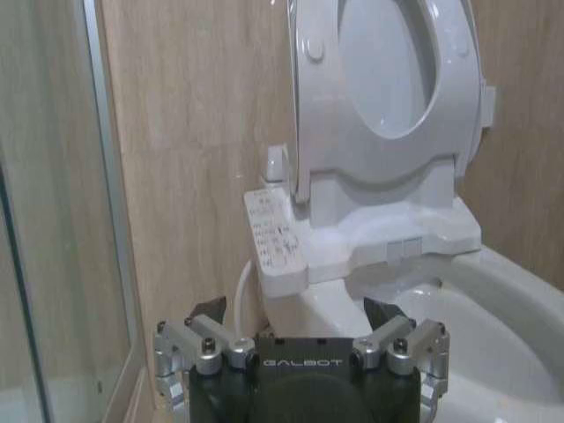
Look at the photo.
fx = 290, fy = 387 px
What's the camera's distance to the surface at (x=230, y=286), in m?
0.897 m
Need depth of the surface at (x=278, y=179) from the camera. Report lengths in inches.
27.0 in
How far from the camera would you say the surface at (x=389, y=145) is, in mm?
552 mm
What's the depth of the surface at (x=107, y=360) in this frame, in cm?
75.9 cm
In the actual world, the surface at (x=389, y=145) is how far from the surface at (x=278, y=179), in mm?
258 mm
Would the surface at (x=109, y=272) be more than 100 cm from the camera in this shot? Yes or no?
no
